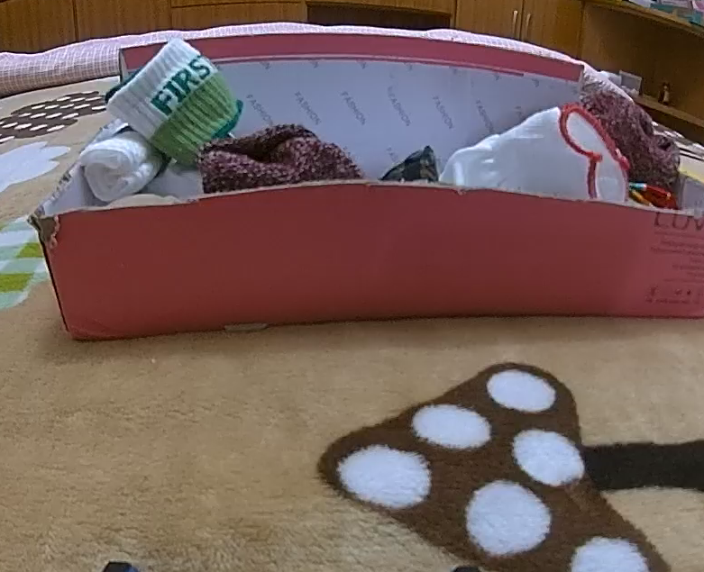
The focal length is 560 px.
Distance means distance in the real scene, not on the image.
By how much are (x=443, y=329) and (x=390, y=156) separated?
0.564 ft

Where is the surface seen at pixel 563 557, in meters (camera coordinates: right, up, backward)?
(0.052, -0.060, -0.112)

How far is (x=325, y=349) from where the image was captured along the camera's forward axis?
0.569 feet

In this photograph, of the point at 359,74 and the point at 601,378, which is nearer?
the point at 601,378

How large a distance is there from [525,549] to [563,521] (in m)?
0.01

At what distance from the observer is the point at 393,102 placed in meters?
0.32

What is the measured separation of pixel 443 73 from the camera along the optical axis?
0.31 metres

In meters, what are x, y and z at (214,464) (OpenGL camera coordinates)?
(-0.034, -0.044, -0.129)

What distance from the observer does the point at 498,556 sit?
0.11m

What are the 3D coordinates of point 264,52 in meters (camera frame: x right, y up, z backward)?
(-0.044, 0.133, -0.288)

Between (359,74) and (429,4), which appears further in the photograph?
(429,4)

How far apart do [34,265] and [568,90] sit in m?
0.32

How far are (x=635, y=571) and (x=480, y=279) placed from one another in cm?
10.7

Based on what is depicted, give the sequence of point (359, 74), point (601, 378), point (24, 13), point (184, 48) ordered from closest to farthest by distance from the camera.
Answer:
point (601, 378), point (184, 48), point (359, 74), point (24, 13)

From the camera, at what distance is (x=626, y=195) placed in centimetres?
21.0

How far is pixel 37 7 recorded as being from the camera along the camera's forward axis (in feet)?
5.90

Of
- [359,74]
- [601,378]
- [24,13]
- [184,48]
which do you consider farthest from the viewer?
[24,13]

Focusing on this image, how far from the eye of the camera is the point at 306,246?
0.17 m

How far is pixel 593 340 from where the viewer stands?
0.624ft

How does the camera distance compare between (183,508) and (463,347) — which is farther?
(463,347)

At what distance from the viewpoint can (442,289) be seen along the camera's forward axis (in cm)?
18.8

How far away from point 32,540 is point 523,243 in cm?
17.1

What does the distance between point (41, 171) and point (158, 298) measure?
28.9cm
